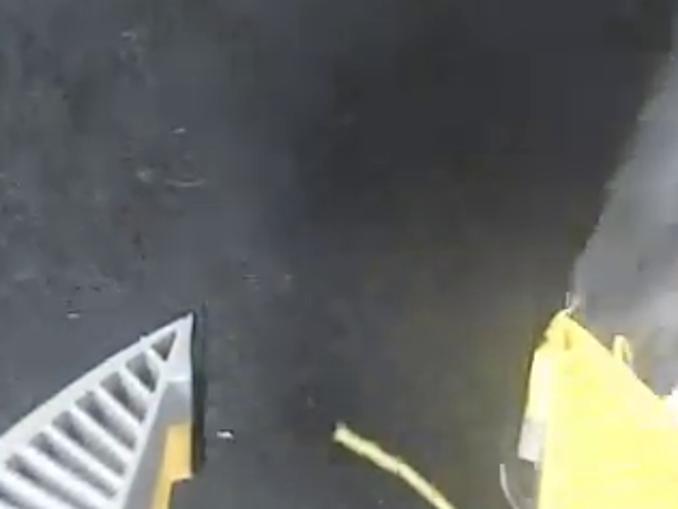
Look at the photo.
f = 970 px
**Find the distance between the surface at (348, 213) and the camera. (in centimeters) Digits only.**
14.9

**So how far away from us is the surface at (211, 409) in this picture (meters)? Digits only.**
0.160

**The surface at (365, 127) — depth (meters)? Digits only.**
0.144

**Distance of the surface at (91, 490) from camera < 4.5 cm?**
No.

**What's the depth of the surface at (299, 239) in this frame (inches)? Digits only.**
5.9

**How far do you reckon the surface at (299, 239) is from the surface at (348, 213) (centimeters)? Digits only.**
0.9

